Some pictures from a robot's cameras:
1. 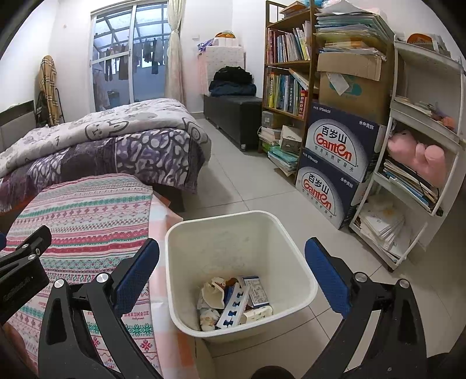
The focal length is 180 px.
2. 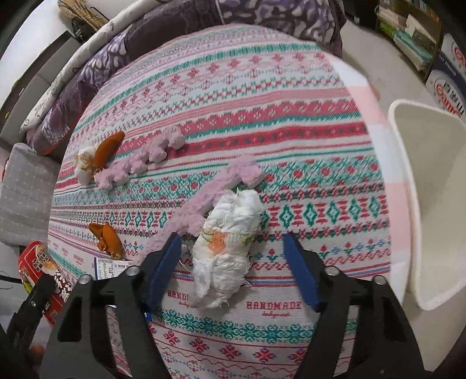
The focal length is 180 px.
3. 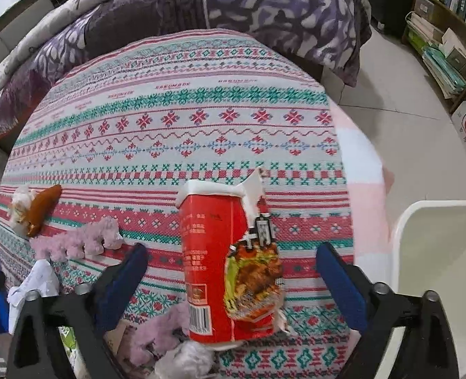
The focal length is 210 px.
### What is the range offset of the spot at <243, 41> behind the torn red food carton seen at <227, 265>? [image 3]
About 13.9 centimeters.

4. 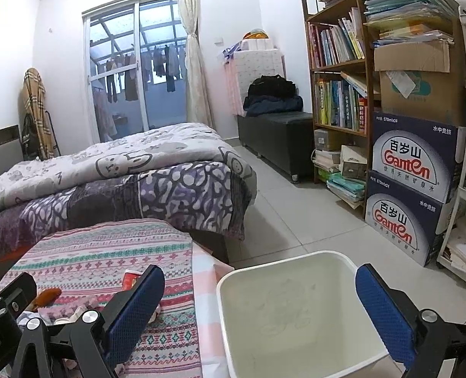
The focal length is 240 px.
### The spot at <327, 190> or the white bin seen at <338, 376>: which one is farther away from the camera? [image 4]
The spot at <327, 190>.

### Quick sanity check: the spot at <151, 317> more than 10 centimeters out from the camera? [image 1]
Yes.

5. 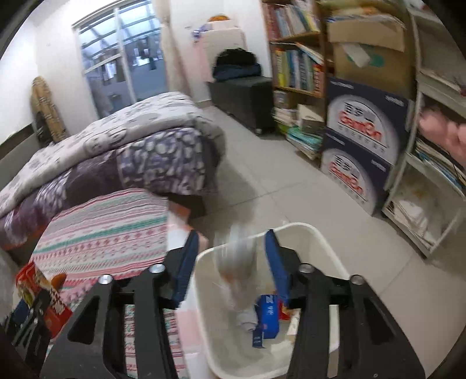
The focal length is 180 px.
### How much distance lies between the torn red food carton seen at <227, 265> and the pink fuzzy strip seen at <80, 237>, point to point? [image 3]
About 14.3 centimeters.

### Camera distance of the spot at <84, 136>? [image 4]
About 239.4 centimeters.

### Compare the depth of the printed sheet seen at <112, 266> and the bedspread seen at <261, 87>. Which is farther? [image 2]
The bedspread.

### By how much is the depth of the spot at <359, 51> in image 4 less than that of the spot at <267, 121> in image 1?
42.5 centimeters.

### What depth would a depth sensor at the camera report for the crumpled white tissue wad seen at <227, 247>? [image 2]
About 10.6 centimeters.

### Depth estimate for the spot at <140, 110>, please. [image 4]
About 251.4 centimeters.

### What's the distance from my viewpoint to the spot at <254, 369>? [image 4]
About 37.2 centimeters.

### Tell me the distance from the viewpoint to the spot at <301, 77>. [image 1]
About 74.3 centimeters.

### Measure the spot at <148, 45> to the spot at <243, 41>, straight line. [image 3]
About 15.4 centimeters.

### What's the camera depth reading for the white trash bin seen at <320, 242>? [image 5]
About 26.4 centimeters.

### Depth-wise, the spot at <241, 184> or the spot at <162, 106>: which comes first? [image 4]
The spot at <241, 184>.

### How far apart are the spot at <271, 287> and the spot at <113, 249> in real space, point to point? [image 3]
About 12.5 centimeters.

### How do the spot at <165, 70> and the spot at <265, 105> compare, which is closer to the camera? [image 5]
The spot at <265, 105>.

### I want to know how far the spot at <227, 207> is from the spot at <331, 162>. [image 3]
About 9.4 centimeters.

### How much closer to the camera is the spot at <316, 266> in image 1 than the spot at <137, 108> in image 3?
10.8 centimeters.

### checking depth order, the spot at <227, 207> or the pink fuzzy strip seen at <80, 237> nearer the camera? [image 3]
The spot at <227, 207>.

